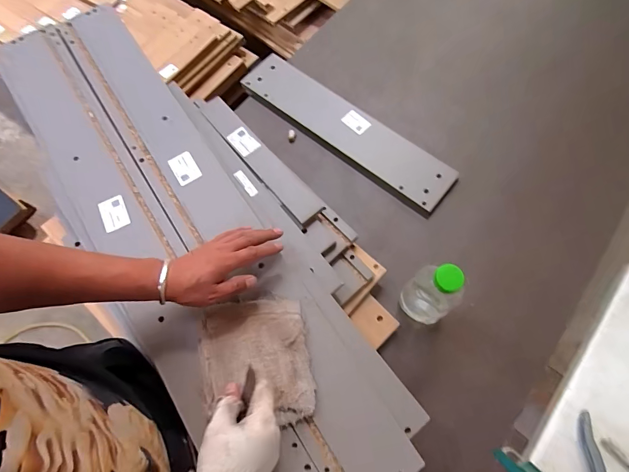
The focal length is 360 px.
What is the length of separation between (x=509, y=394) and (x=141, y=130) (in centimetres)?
81.5

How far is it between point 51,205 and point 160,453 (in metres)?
1.501

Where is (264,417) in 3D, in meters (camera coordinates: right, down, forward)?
(-0.056, 0.209, 0.415)

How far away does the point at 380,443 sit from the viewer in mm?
475

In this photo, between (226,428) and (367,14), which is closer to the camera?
(226,428)

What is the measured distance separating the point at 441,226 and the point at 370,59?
653 millimetres

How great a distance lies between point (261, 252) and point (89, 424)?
0.849 feet

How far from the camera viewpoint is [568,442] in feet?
1.416

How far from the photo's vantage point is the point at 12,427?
0.267m

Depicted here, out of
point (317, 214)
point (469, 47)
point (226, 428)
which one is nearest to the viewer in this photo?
point (226, 428)

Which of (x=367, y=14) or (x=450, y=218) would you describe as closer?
(x=450, y=218)

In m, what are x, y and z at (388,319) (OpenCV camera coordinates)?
(0.138, 0.154, 0.645)

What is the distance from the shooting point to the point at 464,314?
0.660 meters

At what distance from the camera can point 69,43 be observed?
2.490ft

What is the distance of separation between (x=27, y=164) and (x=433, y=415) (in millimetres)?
1831

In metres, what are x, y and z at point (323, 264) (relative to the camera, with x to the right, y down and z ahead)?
(0.018, 0.049, 0.615)

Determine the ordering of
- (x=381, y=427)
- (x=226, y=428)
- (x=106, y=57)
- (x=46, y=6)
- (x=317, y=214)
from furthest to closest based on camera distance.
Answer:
(x=46, y=6) → (x=106, y=57) → (x=317, y=214) → (x=381, y=427) → (x=226, y=428)

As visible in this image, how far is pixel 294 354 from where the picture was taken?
19.85 inches

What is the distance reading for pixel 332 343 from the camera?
0.532 m

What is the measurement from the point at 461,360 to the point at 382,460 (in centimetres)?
25.5

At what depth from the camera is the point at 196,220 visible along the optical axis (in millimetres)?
631

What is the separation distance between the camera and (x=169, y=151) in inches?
26.75

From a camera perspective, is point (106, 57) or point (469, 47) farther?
point (469, 47)
